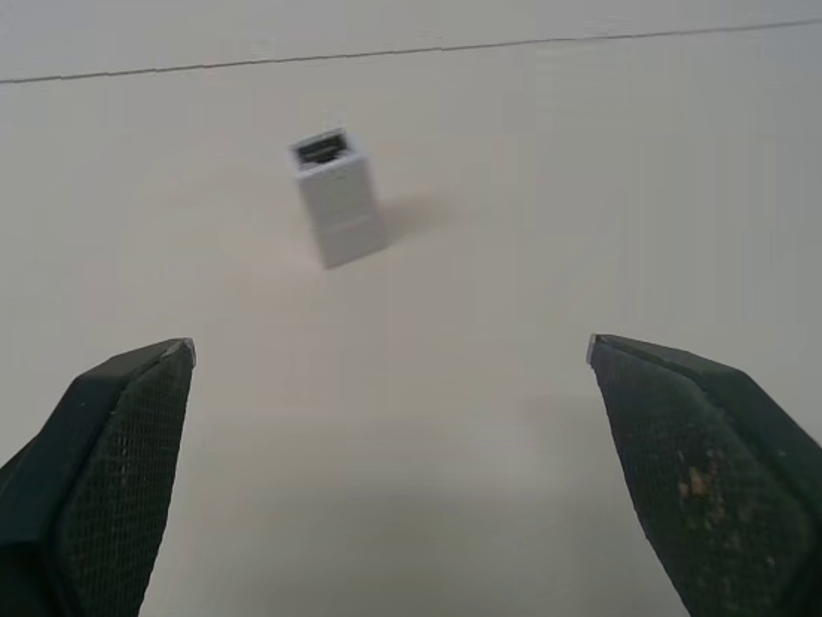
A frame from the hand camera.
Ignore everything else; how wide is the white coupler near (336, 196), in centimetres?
I'd put it at 1.8 centimetres.
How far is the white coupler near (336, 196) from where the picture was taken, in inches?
I'd estimate 5.9 inches.
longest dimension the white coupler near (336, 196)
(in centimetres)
3.6 centimetres.
